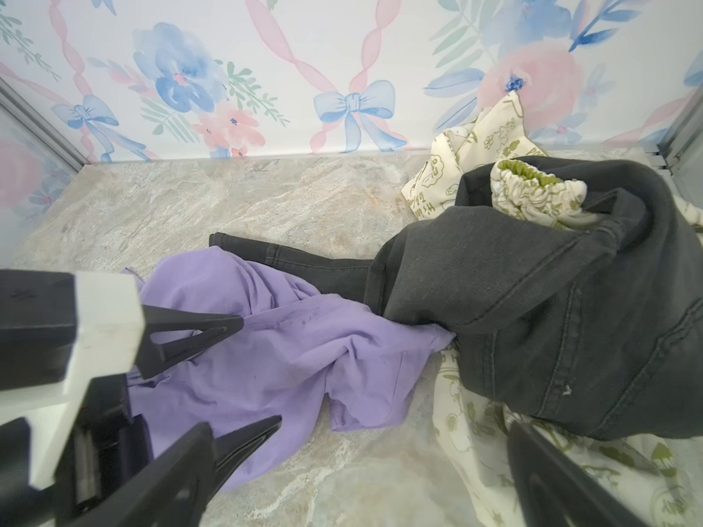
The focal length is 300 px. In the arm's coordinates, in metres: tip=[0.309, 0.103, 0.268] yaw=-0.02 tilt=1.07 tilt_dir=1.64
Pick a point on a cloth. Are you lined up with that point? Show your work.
Cloth: at (270, 380)
Where the gripper would land, going straight down: (399, 470)
Error right in the image: about -0.122 m
Error up in the image: about 0.073 m
Image right, in the arm's axes = (cos(yaw), sin(yaw)) = (cos(-0.02), sin(-0.02)) = (1.000, -0.020)
Image up, in the arm's axes = (-sin(yaw), cos(yaw)) = (0.020, 1.000)
Move = error right * image right + error up * image up = -0.122 * (1.000, -0.020) + 0.073 * (0.020, 1.000) = (-0.121, 0.075) m
Goal = tip + move = (0.309, 0.103) + (-0.121, 0.075) = (0.188, 0.178) m
Distance to move = sqrt((-0.121)^2 + 0.075^2) = 0.142 m
Lined up (within 0.02 m)? 0.142 >= 0.02, so no
